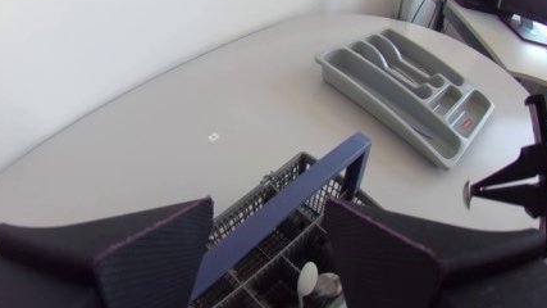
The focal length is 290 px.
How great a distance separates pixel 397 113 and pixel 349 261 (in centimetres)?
53.4

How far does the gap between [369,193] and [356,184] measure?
6.71 inches

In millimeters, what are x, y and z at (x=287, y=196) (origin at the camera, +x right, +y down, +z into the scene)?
(10, 30, 202)

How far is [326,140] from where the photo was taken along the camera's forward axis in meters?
0.522

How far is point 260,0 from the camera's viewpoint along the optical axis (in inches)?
28.98

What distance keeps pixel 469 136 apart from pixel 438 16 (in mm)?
1076

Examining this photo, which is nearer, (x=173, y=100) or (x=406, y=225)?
(x=406, y=225)

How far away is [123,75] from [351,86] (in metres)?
0.517

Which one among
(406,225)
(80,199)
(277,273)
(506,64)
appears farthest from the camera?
(506,64)

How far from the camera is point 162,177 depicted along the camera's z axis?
0.475m

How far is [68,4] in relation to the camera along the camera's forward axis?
16.24 inches

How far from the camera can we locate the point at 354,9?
103.5 centimetres

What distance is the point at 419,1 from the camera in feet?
3.864

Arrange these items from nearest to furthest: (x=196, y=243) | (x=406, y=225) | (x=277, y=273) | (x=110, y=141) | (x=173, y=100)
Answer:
(x=406, y=225)
(x=196, y=243)
(x=277, y=273)
(x=110, y=141)
(x=173, y=100)

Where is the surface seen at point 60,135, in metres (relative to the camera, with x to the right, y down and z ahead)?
(-0.489, -0.032, 0.539)

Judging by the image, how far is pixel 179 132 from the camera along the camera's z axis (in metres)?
0.540

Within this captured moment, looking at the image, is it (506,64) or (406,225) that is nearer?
(406,225)

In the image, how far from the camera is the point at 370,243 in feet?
0.250

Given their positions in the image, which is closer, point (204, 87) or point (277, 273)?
point (277, 273)

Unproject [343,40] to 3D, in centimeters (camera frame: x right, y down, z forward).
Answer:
(19.9, -31.3, 74.9)

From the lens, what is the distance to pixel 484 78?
0.650m

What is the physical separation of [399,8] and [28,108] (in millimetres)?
1125

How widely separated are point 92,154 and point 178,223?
0.542 m
